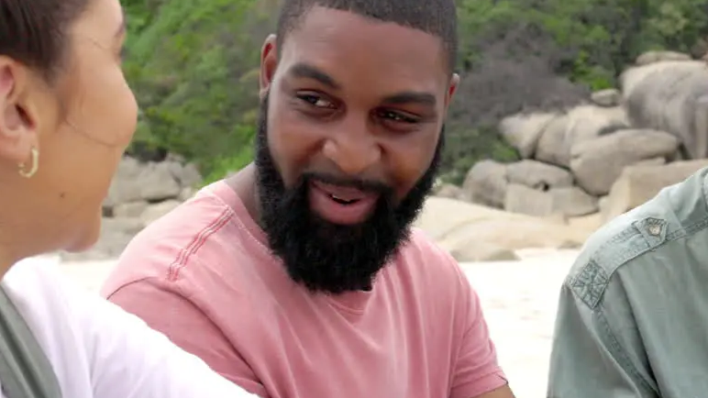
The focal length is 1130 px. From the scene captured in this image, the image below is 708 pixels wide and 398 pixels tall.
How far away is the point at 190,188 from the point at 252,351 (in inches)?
741

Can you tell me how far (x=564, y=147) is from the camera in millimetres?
17056

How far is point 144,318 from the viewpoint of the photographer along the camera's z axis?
2.04 metres

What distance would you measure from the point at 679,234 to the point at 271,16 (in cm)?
2166

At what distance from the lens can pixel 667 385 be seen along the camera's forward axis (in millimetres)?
2570

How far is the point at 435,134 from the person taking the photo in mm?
2293

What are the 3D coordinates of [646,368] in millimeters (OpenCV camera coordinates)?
(679, 393, 2607)

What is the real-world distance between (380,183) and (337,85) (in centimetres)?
21

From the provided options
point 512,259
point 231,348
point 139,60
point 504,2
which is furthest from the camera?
point 139,60

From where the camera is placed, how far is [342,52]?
2.22m

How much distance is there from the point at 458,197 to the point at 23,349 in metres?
15.7

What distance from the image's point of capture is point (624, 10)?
21201mm

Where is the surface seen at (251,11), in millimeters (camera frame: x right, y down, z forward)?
(-2224, -4084, 24554)

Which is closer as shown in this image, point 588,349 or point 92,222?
point 92,222

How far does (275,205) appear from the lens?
7.29 ft

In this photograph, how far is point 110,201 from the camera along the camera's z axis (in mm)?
19807

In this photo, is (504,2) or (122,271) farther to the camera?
(504,2)

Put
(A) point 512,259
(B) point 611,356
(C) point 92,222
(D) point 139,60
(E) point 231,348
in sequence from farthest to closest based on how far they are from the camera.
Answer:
(D) point 139,60 → (A) point 512,259 → (B) point 611,356 → (E) point 231,348 → (C) point 92,222

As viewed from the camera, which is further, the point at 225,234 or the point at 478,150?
the point at 478,150

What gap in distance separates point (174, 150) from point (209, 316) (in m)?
20.1

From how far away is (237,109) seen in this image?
866 inches

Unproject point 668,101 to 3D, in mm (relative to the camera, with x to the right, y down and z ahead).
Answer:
(4693, -1458, 16648)

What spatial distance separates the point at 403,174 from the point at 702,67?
16.2 m
